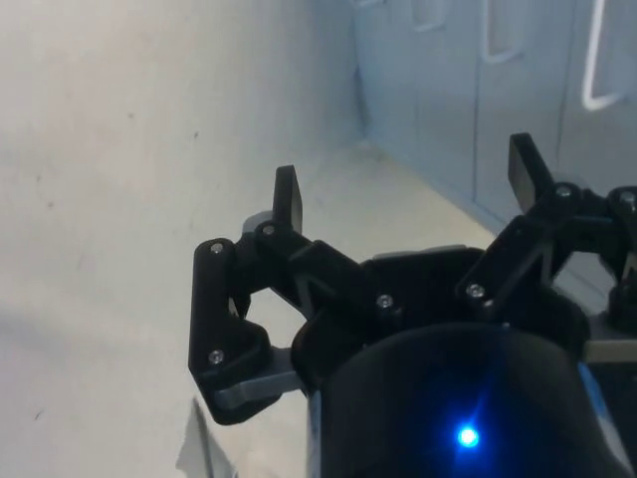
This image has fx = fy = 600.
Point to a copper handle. The camera can't see the copper handle from here.
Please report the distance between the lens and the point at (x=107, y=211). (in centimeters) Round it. Somewhere near 52 cm.
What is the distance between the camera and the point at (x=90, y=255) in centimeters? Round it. Roughly 54 cm from the viewpoint.
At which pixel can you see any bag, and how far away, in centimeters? I'd need a view that shows the bag, and this one doesn't.
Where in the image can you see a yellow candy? I can't find the yellow candy in this picture.
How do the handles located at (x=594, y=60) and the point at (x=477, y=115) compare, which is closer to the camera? The handles located at (x=594, y=60).
